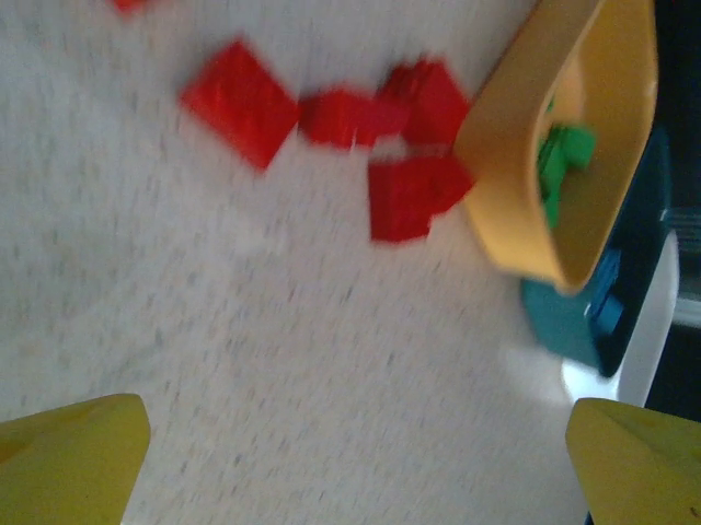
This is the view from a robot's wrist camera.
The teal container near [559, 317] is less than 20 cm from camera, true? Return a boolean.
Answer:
false
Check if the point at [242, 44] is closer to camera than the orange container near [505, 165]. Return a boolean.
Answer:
true
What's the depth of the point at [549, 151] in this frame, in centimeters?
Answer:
Estimated at 37 cm.
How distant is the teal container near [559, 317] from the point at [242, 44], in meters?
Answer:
0.34 m or so.
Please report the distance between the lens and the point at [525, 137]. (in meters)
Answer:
Depth: 0.24 m.
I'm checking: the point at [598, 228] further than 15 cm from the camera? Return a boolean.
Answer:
true
